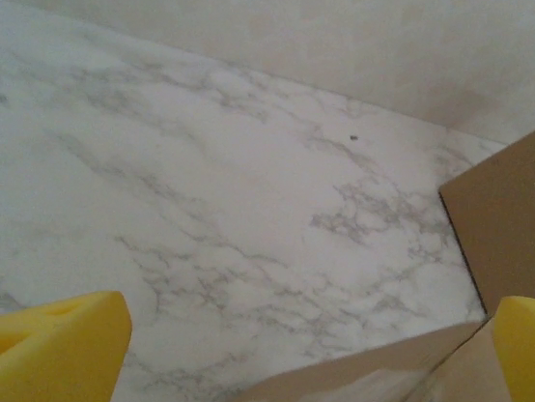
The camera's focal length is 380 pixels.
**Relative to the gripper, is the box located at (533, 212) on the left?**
nope

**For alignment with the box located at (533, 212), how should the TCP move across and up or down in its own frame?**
22.0 centimeters to the right, 12.5 centimeters down

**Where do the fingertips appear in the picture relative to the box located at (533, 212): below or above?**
below

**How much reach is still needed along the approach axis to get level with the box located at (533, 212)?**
~25.4 centimeters

